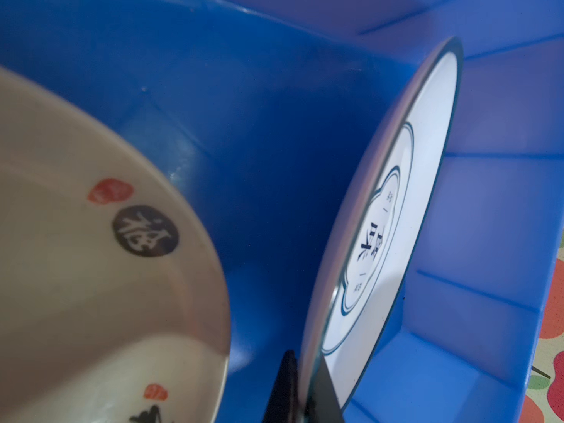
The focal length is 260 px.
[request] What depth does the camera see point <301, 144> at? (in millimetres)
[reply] 124 millimetres
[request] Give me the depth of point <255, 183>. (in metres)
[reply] 0.111 metres
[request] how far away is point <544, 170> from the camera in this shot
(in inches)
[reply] 5.7 inches
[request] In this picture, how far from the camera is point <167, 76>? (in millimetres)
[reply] 86 millimetres
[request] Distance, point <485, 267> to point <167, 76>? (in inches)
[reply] 8.7 inches
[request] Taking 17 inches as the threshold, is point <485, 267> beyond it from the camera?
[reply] No
